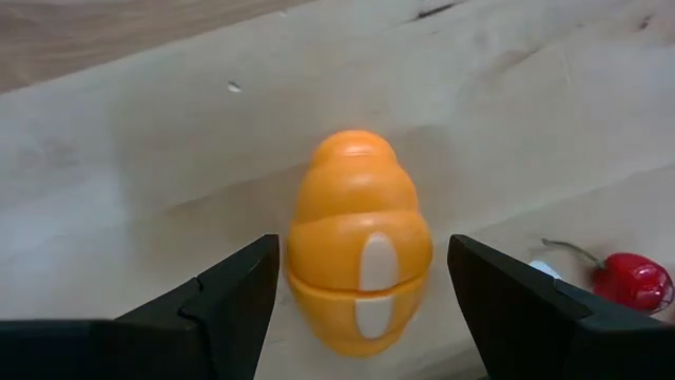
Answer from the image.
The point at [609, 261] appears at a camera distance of 5.3 inches.
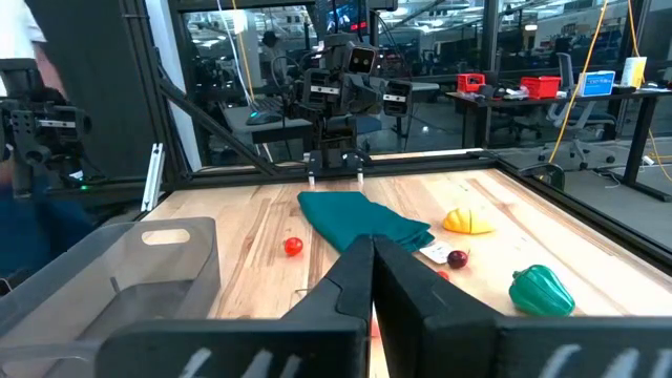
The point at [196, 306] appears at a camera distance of 12.8 inches.
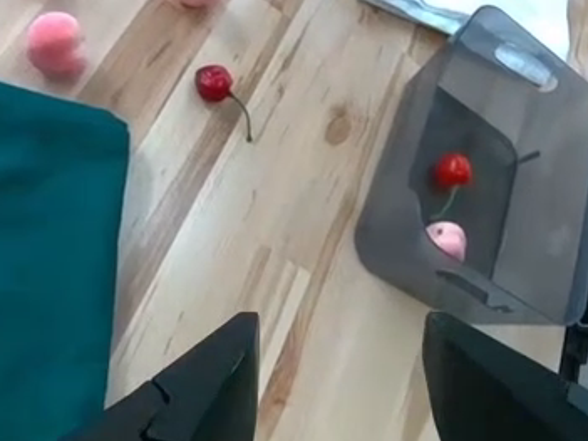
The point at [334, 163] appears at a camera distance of 15.3 inches.
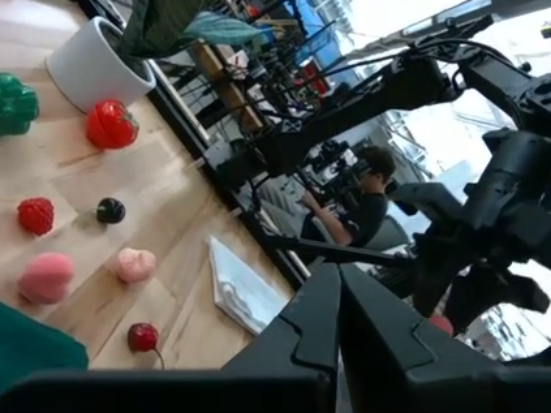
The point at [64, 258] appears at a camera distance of 11.6 inches.
